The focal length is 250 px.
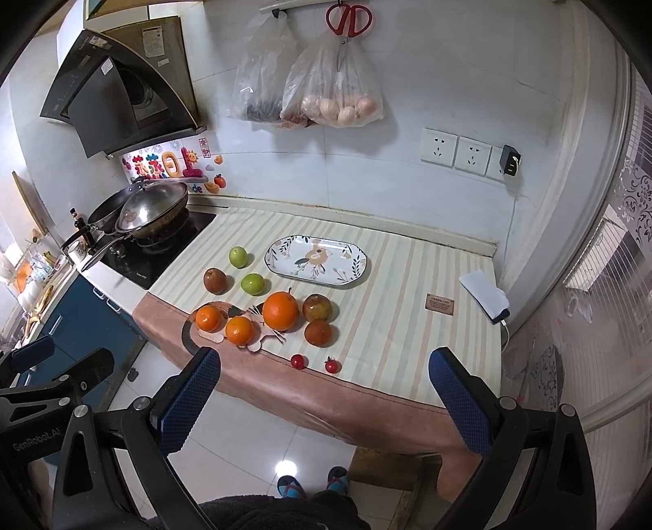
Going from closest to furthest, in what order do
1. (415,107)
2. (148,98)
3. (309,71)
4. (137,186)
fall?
(309,71) < (415,107) < (148,98) < (137,186)

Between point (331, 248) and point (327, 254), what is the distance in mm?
23

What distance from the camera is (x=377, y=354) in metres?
0.509

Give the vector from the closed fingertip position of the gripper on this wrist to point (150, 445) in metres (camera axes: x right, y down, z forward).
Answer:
(-0.052, 0.013, -0.081)

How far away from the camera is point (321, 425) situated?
48.2cm

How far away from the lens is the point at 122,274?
73.5 centimetres

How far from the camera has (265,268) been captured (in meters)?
0.700

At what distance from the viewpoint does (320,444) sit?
1.009m

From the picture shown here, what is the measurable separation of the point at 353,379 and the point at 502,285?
0.518m

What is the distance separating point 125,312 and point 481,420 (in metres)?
0.914

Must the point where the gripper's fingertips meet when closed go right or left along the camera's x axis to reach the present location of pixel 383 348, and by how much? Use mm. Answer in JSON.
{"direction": "right", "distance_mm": 125}

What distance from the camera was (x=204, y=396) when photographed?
9.3cm

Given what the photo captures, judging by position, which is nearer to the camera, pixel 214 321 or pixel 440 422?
pixel 440 422

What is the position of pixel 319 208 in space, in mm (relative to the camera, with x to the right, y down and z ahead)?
(-17, -226, 811)

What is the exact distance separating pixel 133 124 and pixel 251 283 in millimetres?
629

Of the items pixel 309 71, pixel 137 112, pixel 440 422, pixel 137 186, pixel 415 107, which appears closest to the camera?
pixel 440 422

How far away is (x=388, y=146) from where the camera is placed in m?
0.582

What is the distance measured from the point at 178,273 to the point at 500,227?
100.2cm

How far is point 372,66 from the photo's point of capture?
424mm

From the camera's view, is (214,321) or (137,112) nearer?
(214,321)

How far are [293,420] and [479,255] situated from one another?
0.712 m

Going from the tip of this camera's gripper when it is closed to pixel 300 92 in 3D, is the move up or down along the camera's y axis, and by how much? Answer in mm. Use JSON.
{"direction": "up", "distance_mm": 455}

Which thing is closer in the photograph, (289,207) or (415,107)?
(415,107)

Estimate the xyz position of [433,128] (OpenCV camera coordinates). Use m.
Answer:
(0.265, -0.363, 0.495)

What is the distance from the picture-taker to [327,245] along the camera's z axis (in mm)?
719

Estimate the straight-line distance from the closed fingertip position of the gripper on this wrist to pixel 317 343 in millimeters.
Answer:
390

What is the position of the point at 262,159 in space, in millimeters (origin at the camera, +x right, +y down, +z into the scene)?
(-204, -388, 748)
